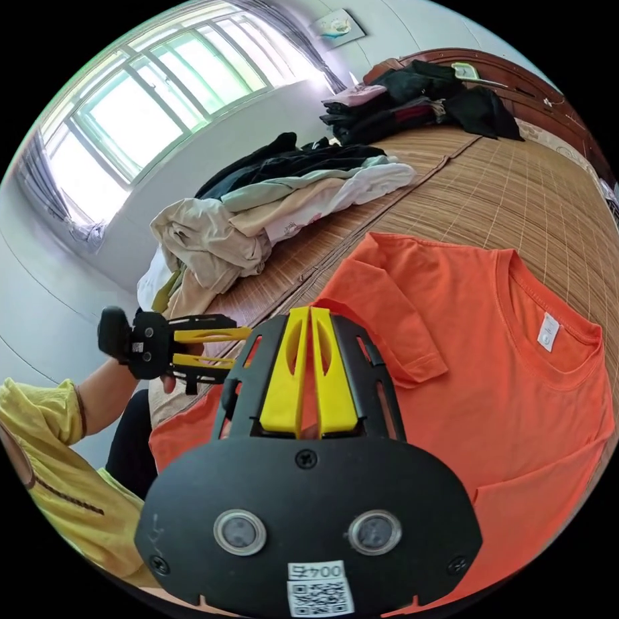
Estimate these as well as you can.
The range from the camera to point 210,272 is 16.8in.
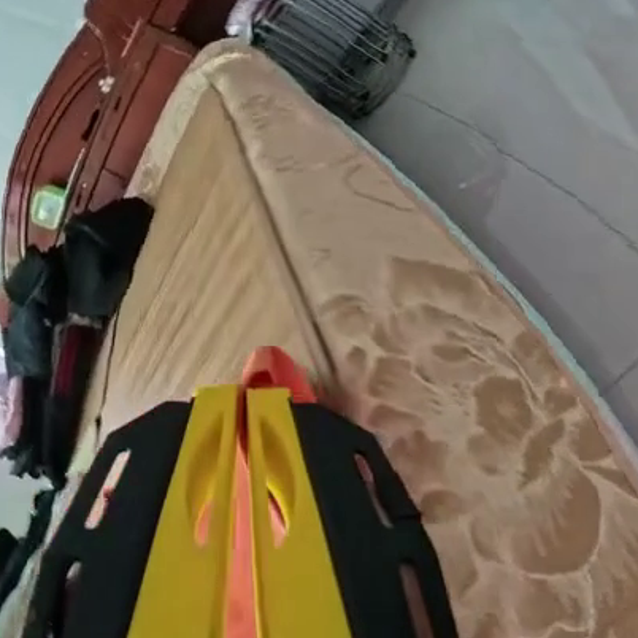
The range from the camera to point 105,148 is 66.6in.
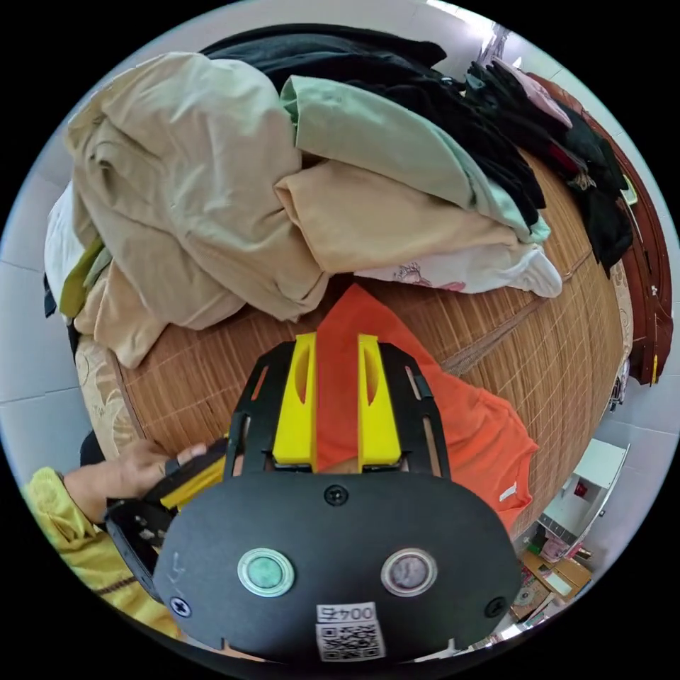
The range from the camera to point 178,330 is 8.3in.
